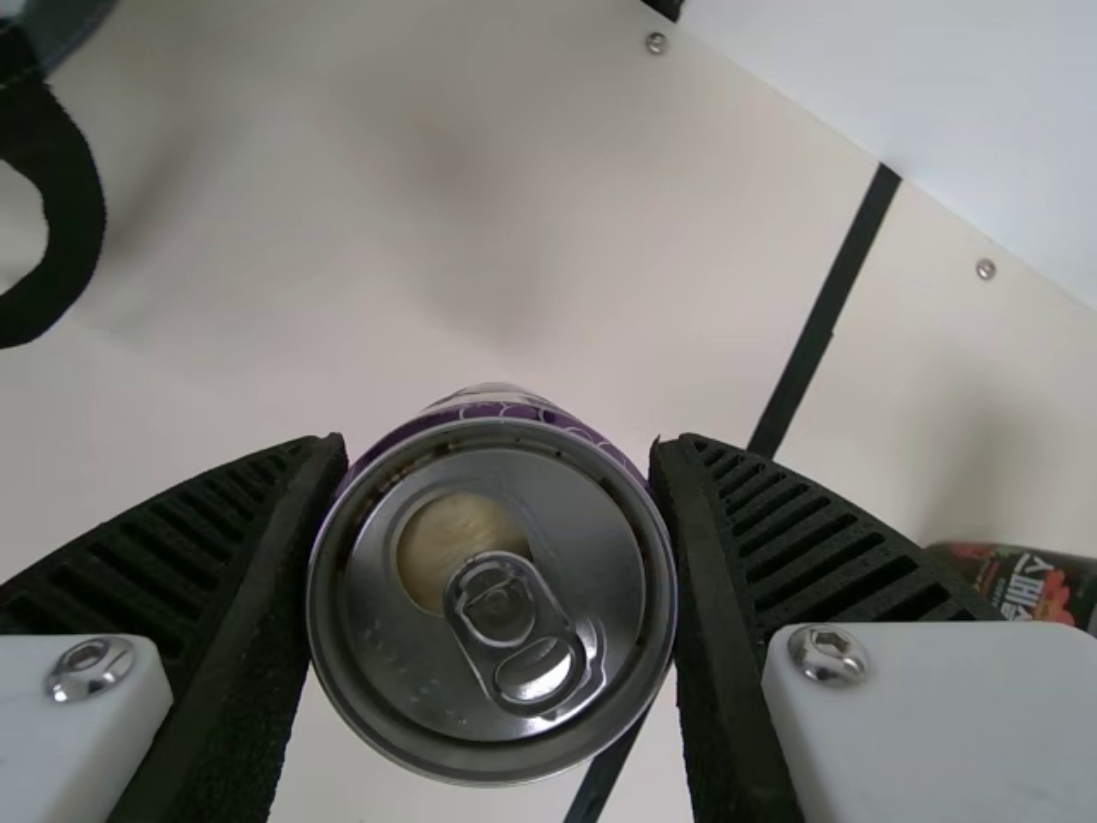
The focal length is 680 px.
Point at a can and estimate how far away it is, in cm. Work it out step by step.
Pixel: (492, 599)
Endpoints: (409, 768), (582, 423)
Size in the image = √((582 - 409)² + (768 - 423)²) = 386 px
True size ≈ 5.6 cm
Depth = focal length × true size / size in the image = 680 × 5.6 / 386 = 9.9 cm
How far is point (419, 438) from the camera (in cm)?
9.8
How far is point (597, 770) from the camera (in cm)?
36.6
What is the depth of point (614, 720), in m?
0.100
